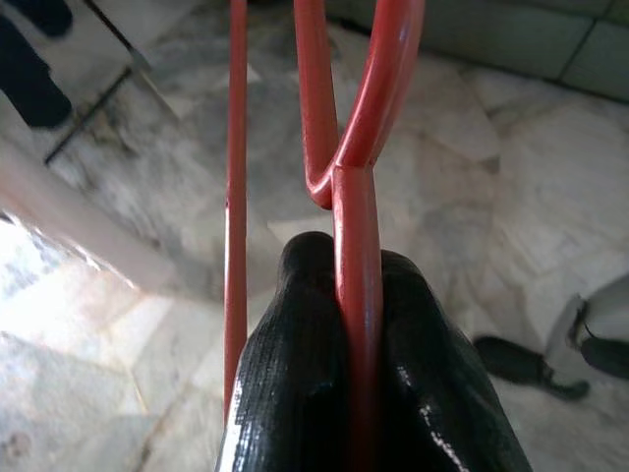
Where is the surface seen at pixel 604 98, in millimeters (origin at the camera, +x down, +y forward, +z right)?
(-338, 949, 694)

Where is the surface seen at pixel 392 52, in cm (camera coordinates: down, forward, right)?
(-2.9, 6.1, 1.2)

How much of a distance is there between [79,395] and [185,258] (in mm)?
343

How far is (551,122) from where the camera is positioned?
944 mm

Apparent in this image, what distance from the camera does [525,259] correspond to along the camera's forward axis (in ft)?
2.706

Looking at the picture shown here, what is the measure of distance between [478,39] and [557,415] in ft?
2.680

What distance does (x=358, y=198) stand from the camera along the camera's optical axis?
68 mm

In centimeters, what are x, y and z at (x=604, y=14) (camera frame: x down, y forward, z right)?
(-45.4, 79.5, 58.0)

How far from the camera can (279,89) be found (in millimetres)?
1072

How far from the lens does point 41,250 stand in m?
0.946

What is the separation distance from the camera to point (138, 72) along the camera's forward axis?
1.159 m

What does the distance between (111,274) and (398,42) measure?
3.193 ft

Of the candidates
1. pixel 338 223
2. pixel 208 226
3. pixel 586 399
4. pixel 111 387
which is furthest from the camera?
pixel 208 226

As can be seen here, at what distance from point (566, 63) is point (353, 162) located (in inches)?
42.13

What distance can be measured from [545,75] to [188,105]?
0.917m

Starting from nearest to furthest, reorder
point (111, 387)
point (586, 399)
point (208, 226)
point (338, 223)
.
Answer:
point (338, 223), point (586, 399), point (111, 387), point (208, 226)

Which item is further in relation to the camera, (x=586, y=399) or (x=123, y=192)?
(x=123, y=192)

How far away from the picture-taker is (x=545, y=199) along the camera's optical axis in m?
0.875

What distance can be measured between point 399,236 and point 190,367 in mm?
514

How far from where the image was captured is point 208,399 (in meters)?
0.762

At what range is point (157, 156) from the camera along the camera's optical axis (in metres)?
1.015

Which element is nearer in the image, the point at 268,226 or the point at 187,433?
the point at 187,433
